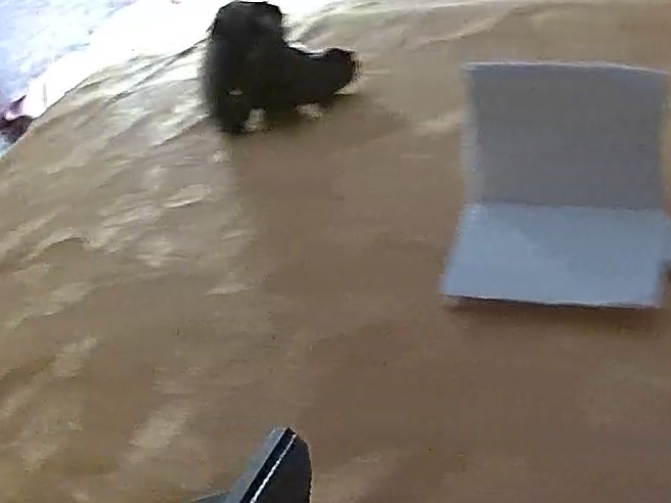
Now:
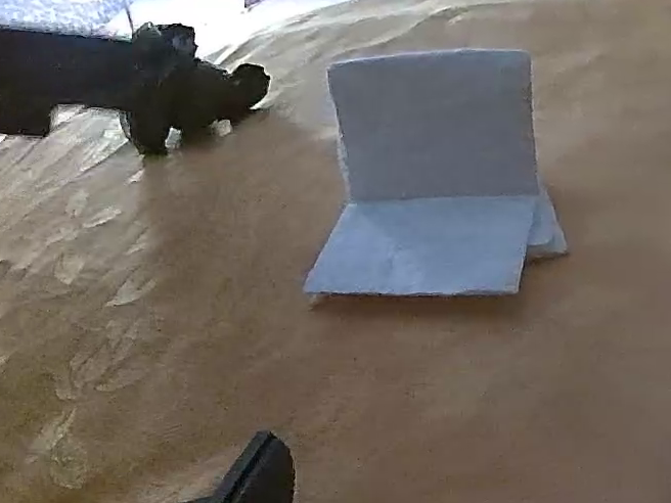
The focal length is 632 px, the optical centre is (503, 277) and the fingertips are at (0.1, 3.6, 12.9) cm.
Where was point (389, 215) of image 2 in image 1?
[520, 220]
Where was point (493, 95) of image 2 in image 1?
[632, 112]
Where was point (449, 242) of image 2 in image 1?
[585, 253]
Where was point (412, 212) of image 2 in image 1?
[543, 219]
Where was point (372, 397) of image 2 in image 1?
[527, 404]
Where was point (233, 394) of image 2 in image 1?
[372, 394]
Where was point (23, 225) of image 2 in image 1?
[92, 199]
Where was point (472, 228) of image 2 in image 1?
[606, 240]
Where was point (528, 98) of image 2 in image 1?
[662, 117]
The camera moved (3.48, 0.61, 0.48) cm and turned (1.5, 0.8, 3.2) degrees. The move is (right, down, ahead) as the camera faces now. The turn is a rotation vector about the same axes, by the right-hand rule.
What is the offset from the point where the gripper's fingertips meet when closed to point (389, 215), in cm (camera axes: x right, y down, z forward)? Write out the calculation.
Same point in image 1: (520, 220)
Lens distortion: small
Corrected for the turn = (520, 220) rotated by (-1.5, -0.8, -3.2) degrees = (508, 236)
Disparity in x = 508 - 389 = 119 px
Pixels from centre = 508 - 503 = 5 px
Depth = (focal length × move right - pixels from centre × move ahead) / disparity = (632 × 3.48 - 5 × 0.48) / 119 = (2199.36 - 2.4) / 119 = 2196.96 / 119 = 18.5 cm
Right of the camera = (x - centre x) × depth / focal length = (389 - 503) × 18.5 / 632 = -3.3 cm
Down from the camera = (y - centre y) × depth / focal length = (215 - 277) × 18.5 / 632 = -1.8 cm
From the fingertips = (right, down, depth) - fingertips = (-3.3, -1.8, 18.5) - (0.1, 3.6, 12.9) = (-3.4, -5.4, 5.6) cm
Is that point where the fingertips would close? no
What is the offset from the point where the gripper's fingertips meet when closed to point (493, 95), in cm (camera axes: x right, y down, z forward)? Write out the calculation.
Same point in image 1: (632, 112)
Lens distortion: small
Corrected for the turn = (632, 112) rotated by (-1.5, -0.8, -3.2) degrees = (613, 123)
Disparity in x = 613 - 493 = 120 px
Pixels from centre = 613 - 503 = 110 px
Depth = (focal length × move right - pixels from centre × move ahead) / disparity = (632 × 3.48 - 110 × 0.48) / 120 = (2199.36 - 52.8) / 120 = 2146.56 / 120 = 17.9 cm
Right of the camera = (x - centre x) × depth / focal length = (493 - 503) × 17.9 / 632 = -0.3 cm
Down from the camera = (y - centre y) × depth / focal length = (95 - 277) × 17.9 / 632 = -5.2 cm
From the fingertips = (right, down, depth) - fingertips = (-0.3, -5.2, 17.9) - (0.1, 3.6, 12.9) = (-0.4, -8.8, 5.0) cm
Is that point where the fingertips would close? no
